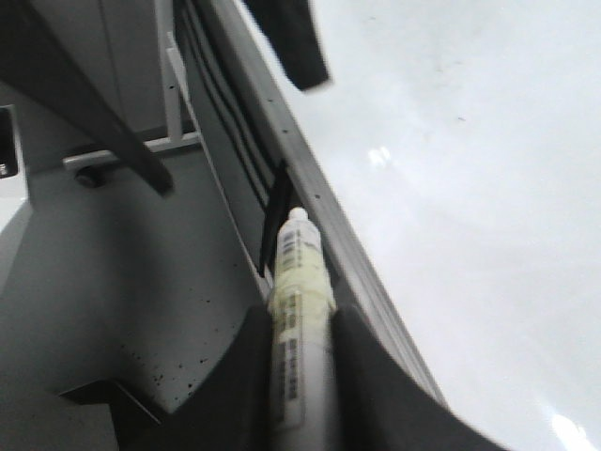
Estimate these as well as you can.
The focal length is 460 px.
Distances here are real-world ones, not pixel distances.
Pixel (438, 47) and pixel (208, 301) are 1029 mm apart.
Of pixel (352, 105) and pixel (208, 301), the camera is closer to pixel (352, 105).
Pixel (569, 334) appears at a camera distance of 238 mm.
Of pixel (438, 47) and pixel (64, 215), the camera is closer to pixel (438, 47).
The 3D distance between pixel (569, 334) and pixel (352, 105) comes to 195 mm.
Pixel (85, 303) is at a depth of 1181 mm.
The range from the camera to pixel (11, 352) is 1087 mm.
